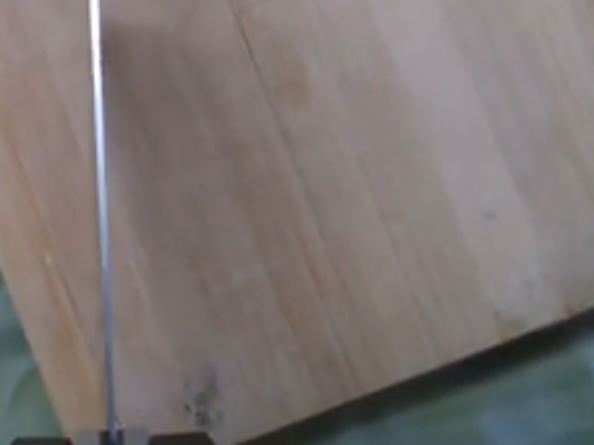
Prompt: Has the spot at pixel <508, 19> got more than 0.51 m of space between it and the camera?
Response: no

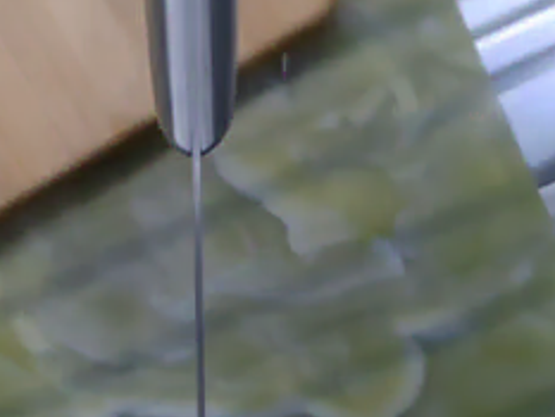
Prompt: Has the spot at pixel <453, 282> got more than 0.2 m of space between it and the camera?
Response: yes

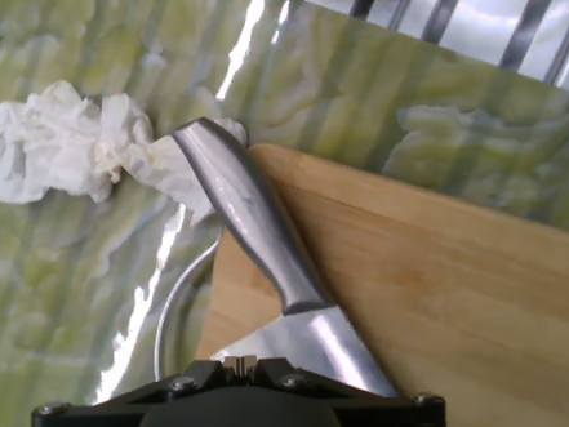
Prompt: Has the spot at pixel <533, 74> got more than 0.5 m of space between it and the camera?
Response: no

